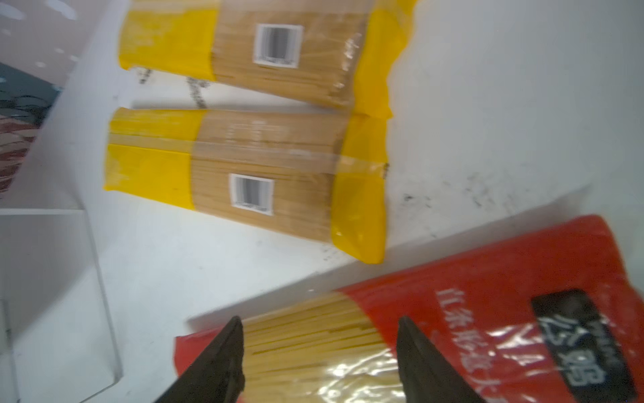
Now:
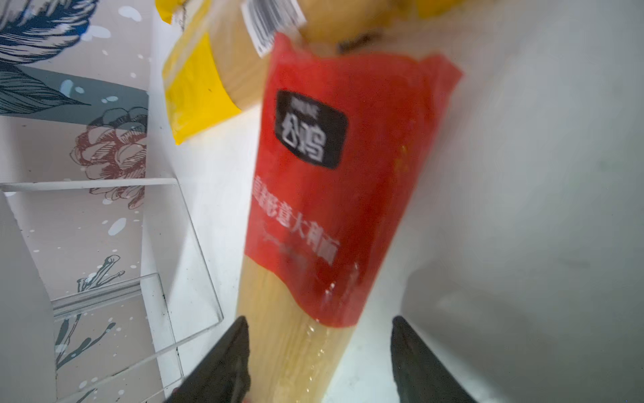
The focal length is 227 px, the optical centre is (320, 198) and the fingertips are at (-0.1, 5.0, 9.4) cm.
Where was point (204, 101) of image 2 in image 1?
[164, 191]
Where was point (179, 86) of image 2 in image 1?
[136, 157]
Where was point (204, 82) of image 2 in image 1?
[171, 180]
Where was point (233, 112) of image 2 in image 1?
[187, 206]
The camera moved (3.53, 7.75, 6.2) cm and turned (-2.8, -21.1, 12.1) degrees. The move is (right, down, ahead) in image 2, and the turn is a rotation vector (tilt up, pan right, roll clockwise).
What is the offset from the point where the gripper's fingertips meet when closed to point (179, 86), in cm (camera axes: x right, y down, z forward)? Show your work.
Same point in image 1: (136, 157)
Lens distortion: small
Corrected for the turn = (136, 157) rotated by (2.8, 21.1, -12.1) degrees = (241, 179)
Disparity in y = 179 - 86 = 93 px
Pixels from centre = 179 - 198 = -19 px
Depth = (focal length · move down - pixels from centre · move ahead) / disparity = (227 · 7.75 - (-19) · 6.2) / 93 = (1759.25 - (-117.8)) / 93 = 1877.05 / 93 = 20.2 cm
Right of the camera ≈ -12.6 cm
Down from the camera ≈ -9.3 cm
Offset = (right, down, depth) - fingertips = (-12.6, -9.3, 20.2) - (-0.1, 5.0, 9.4) = (-12.5, -14.3, 10.8) cm
Between the fingers? no
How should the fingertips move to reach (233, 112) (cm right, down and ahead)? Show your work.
Same point in image 1: (187, 206)
Lens distortion: small
Corrected for the turn = (187, 206) rotated by (2.8, 21.1, -12.1) degrees = (285, 211)
Disparity in y = 211 - 112 = 99 px
Pixels from centre = 211 - 198 = 13 px
Depth = (focal length · move down - pixels from centre · move ahead) / disparity = (227 · 7.75 - 13 · 6.2) / 99 = (1759.25 - 80.6) / 99 = 1678.65 / 99 = 17.0 cm
Right of the camera ≈ -6.6 cm
Down from the camera ≈ -6.0 cm
Offset = (right, down, depth) - fingertips = (-6.6, -6.0, 17.0) - (-0.1, 5.0, 9.4) = (-6.5, -11.0, 7.6) cm
Between the fingers? no
